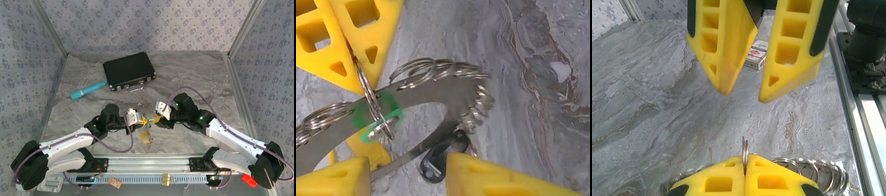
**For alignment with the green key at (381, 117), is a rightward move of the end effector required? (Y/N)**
N

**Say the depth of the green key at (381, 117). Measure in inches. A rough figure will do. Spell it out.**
five inches

